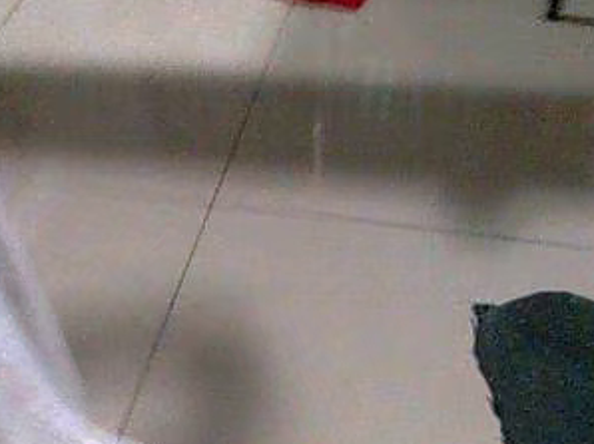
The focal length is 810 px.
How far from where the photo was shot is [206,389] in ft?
2.95

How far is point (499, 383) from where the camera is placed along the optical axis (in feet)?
0.33

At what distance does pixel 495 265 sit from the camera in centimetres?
99.4

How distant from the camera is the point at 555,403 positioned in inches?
3.43

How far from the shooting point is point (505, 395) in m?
0.10

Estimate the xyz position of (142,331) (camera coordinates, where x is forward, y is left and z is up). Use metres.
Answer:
(0.948, 0.188, -0.132)

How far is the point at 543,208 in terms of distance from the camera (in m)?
1.05

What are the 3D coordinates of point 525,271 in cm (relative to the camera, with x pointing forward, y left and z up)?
(98.9, -26.1, -6.0)

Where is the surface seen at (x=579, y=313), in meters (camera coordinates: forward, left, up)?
(0.092, -0.030, -0.010)

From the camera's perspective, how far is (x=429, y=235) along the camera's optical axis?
1031 millimetres

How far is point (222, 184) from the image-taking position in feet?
3.65

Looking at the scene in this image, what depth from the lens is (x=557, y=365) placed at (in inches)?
3.42
